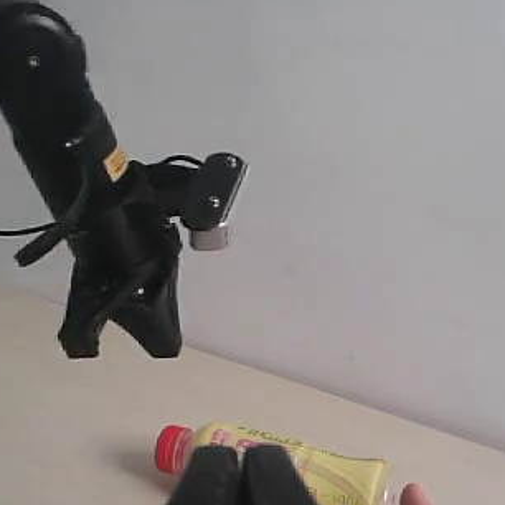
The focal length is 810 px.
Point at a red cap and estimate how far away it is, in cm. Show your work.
Position in the image: (174, 434)
Opposite edges: (164, 470), (177, 426)
Span in pixels = √((177 − 164)² + (470 − 426)²) = 46 px
Actual span ≈ 3.9 cm
Depth = focal length × actual span / span in pixels = 810 × 3.9 / 46 = 68.7 cm
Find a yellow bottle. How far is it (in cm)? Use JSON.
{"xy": [349, 487], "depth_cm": 61.9}
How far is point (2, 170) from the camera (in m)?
1.089
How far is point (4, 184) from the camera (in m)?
1.096
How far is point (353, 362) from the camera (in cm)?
88.5
